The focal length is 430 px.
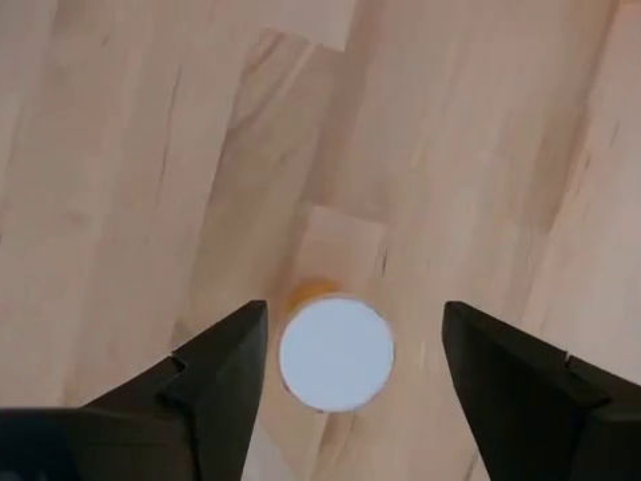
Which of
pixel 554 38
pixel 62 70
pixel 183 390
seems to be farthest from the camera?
pixel 554 38

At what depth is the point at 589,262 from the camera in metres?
0.25

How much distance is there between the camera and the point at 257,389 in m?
0.09

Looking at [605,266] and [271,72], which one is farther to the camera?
[605,266]

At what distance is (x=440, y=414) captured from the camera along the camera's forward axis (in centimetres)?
24.3

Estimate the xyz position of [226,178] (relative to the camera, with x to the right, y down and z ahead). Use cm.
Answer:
(-4.8, -3.2, 22.1)

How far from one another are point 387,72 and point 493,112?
62 mm

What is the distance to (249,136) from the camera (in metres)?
0.22

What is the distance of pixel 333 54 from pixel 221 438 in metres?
0.20

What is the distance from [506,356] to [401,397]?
17.7 cm

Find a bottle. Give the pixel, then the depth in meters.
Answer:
(337, 353), 0.165 meters

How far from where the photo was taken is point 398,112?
22.8cm

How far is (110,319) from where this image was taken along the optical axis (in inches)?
8.66

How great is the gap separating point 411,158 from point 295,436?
0.16 metres

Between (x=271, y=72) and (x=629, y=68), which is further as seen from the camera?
(x=629, y=68)

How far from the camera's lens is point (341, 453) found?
23.8 centimetres

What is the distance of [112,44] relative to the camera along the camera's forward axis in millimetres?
211

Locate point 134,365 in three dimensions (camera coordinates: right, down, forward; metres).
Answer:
(-0.097, 0.065, 0.223)
